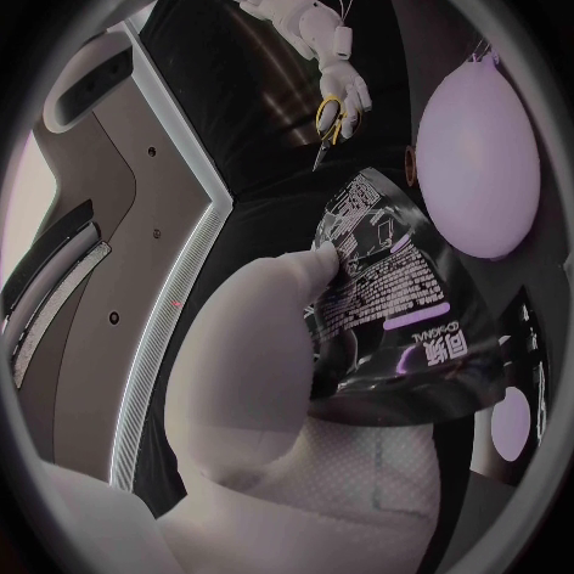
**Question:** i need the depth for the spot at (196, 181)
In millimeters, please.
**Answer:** 1255 millimeters or so.

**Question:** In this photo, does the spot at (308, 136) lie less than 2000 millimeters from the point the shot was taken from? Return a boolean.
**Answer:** True

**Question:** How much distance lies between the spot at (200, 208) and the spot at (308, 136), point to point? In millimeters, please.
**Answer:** Just about 1041 millimeters.

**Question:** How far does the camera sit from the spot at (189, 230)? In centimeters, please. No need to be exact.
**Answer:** 126 centimeters or so.

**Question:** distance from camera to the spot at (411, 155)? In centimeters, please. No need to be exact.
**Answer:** The depth is 27 centimeters.

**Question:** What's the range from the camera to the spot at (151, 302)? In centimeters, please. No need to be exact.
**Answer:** 104 centimeters, roughly.

